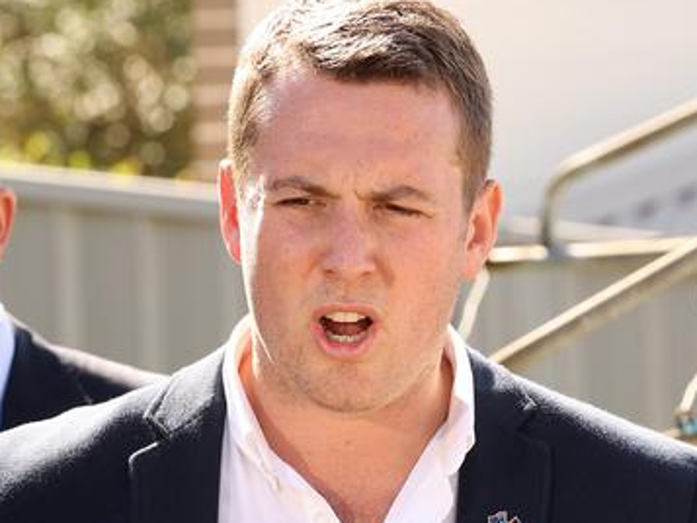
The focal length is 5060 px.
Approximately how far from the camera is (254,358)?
5374 mm

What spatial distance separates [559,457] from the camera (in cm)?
538

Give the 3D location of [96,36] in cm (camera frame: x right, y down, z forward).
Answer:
(-181, -162, 3637)

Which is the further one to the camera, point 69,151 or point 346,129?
point 69,151

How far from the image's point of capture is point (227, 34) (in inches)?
911

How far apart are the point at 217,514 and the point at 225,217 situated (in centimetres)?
31

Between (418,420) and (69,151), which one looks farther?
(69,151)

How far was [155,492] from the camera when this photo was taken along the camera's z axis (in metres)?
5.33

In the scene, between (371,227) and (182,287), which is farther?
(182,287)

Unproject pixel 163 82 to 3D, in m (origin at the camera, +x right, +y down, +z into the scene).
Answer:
(-1.34, -1.29, 36.68)

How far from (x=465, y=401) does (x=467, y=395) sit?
28 millimetres

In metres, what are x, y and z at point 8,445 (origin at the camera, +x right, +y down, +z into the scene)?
(-0.37, 0.20, 5.50)

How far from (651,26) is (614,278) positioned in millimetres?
6612

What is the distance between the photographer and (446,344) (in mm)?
5540

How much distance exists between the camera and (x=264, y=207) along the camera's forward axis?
16.6 feet

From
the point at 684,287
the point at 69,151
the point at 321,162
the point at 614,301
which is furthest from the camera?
the point at 69,151

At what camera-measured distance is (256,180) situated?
5.09 m

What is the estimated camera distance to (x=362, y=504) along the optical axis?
5312 mm

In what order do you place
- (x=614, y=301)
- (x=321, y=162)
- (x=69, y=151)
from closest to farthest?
(x=321, y=162), (x=614, y=301), (x=69, y=151)

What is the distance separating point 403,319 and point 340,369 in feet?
0.26

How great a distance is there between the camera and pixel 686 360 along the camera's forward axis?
13.2 m

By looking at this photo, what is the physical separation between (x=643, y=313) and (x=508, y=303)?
1.37 ft

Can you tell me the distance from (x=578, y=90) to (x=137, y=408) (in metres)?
14.3
